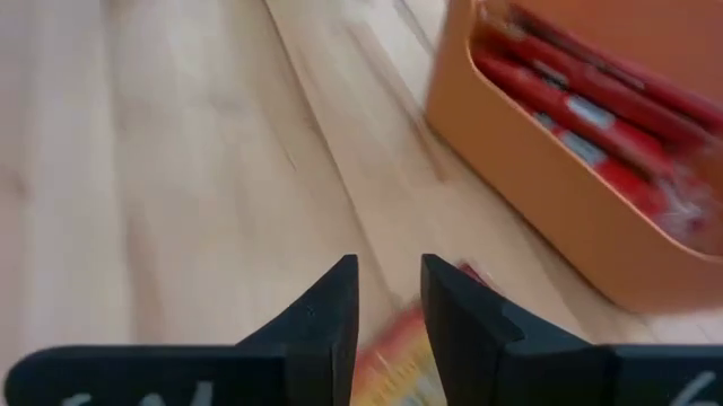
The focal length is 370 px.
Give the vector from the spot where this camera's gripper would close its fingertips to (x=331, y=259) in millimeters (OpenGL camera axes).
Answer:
(-28, -15, -115)

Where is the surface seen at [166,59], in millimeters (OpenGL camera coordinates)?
(-155, 117, -291)

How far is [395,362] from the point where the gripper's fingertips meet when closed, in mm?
101

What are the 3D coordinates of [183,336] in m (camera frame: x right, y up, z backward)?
(-0.090, -0.067, -0.186)

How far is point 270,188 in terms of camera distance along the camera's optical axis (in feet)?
0.799

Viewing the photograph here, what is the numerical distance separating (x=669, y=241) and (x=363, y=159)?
0.187 metres

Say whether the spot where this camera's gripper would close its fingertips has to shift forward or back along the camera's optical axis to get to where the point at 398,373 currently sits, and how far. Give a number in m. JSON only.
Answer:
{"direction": "forward", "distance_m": 0.074}

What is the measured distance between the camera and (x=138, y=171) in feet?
0.762

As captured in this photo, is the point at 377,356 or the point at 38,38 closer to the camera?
the point at 377,356

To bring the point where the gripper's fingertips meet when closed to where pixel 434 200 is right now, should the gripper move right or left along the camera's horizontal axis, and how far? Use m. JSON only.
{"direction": "right", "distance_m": 0.043}

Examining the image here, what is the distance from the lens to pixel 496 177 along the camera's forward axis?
266 mm

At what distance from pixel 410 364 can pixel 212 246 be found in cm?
12.9

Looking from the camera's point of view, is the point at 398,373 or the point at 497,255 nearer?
the point at 398,373

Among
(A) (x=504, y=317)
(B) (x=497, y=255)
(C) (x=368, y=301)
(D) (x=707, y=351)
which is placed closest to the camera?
(D) (x=707, y=351)

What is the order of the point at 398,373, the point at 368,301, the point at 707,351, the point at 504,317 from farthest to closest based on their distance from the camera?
the point at 368,301, the point at 398,373, the point at 504,317, the point at 707,351

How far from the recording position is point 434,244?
24.4 centimetres

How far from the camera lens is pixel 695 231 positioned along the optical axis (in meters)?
0.225

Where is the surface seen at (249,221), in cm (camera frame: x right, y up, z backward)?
(-6.9, -1.0, -22.8)

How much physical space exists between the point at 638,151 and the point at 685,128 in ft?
0.097

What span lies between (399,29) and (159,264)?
312 millimetres

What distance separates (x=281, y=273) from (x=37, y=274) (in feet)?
0.410

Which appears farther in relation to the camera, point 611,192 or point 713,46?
point 713,46

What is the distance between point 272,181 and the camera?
9.73 inches

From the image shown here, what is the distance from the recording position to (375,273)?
22.5cm

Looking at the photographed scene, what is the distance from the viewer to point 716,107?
21.7 centimetres

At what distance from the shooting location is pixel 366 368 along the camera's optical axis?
0.183 meters

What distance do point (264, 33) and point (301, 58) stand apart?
0.145 feet
